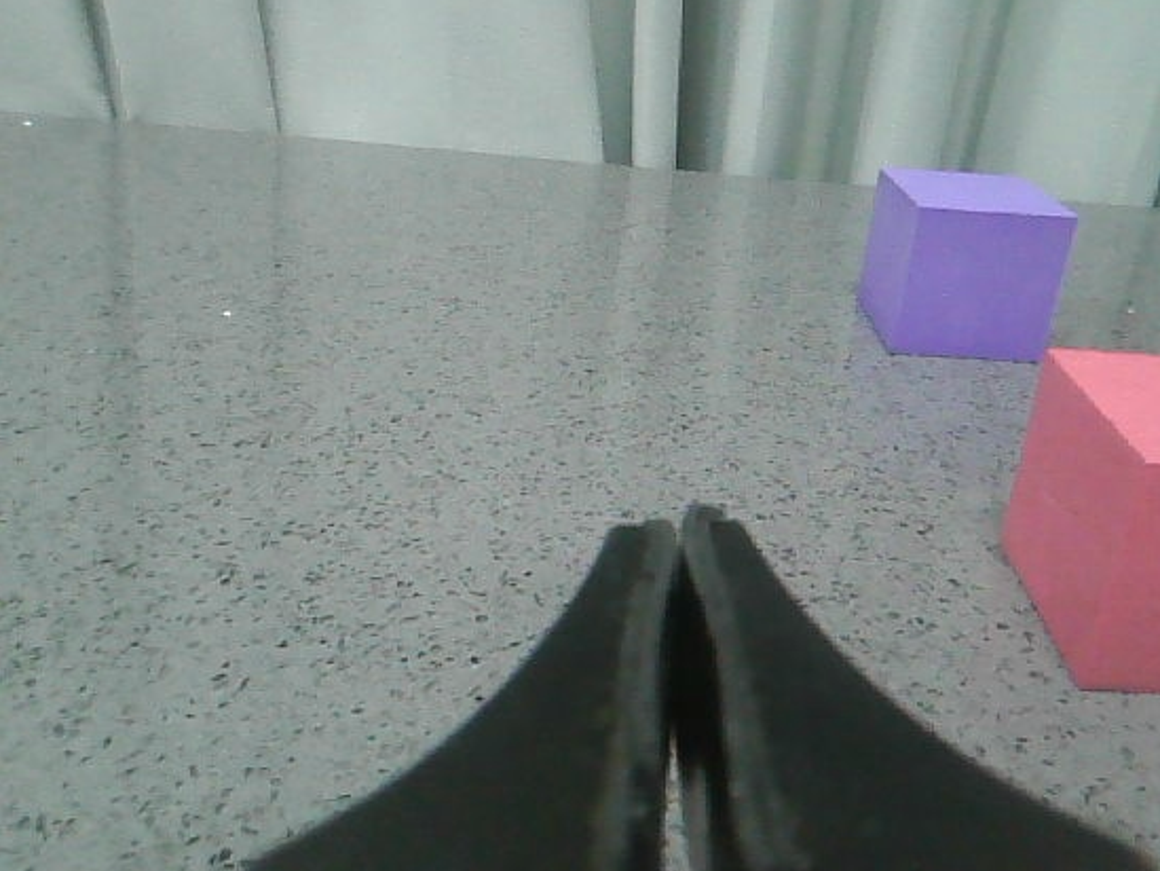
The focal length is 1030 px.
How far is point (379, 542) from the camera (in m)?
0.262
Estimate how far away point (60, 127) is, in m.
0.595
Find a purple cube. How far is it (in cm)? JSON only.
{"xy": [970, 248], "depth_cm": 38.6}
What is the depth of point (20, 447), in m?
0.288
